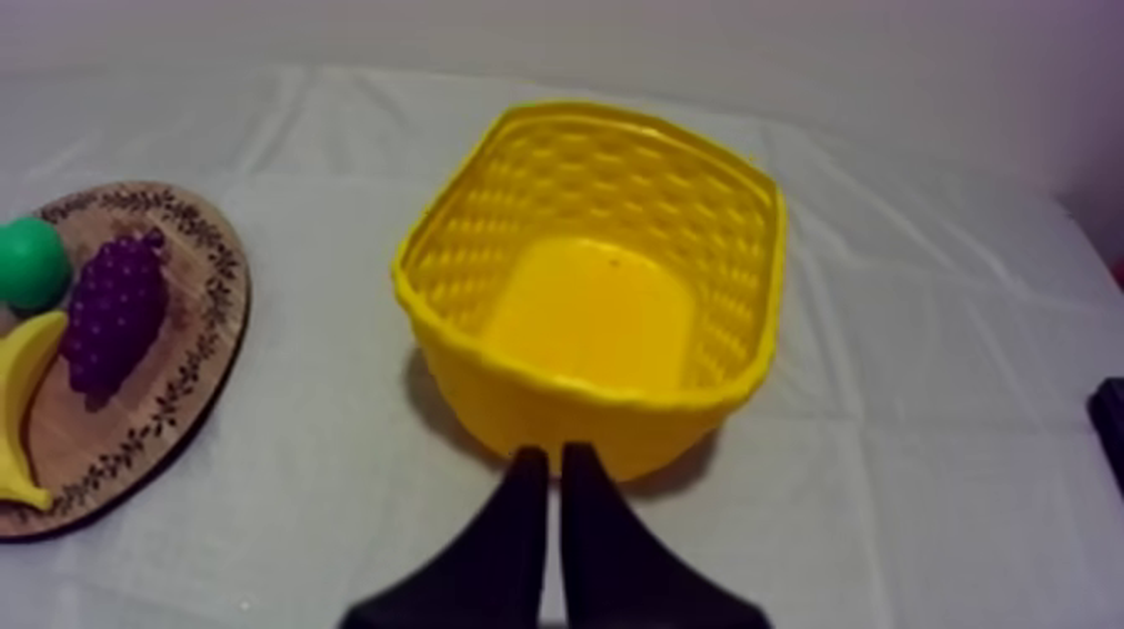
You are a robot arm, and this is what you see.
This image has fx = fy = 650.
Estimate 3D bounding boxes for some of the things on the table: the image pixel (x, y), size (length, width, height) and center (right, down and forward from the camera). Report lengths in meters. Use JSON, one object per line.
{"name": "yellow plastic basket", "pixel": [609, 278], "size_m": [0.221, 0.180, 0.104], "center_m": [0.021, -0.015, 0.366]}

